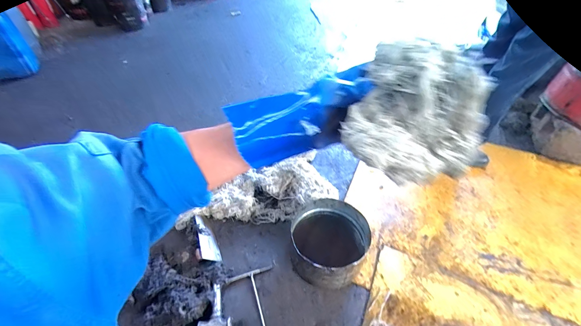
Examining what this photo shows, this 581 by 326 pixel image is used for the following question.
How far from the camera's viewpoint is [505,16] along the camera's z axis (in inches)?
40.61

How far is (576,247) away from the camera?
0.983 m

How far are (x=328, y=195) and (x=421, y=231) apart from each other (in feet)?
1.281

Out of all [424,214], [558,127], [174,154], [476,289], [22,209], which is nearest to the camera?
[22,209]

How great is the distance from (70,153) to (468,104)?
0.392 m

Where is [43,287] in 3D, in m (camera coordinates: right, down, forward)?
(-0.205, 0.103, 0.212)

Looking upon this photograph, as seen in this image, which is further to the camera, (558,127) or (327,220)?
(558,127)

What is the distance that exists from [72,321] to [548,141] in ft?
6.276

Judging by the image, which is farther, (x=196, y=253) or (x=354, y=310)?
(x=196, y=253)

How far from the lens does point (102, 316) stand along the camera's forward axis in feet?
0.882

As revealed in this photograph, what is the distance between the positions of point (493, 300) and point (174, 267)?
108.3cm

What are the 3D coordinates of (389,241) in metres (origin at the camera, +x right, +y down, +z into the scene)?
(0.379, 0.299, 0.979)

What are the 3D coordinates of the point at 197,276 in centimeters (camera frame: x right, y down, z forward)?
(-30.8, 37.3, 84.3)

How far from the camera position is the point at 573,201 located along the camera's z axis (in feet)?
3.767

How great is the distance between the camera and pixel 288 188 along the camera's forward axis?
1.055 meters

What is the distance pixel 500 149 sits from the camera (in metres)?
1.387

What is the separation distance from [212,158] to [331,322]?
705 mm

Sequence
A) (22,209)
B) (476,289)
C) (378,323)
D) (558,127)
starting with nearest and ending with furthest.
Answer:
(22,209)
(378,323)
(476,289)
(558,127)

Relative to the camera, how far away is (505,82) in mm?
980

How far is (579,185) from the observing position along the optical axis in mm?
1226

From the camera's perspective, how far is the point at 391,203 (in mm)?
1111

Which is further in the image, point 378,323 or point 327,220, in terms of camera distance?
point 327,220

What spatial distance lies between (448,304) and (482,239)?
0.344 m
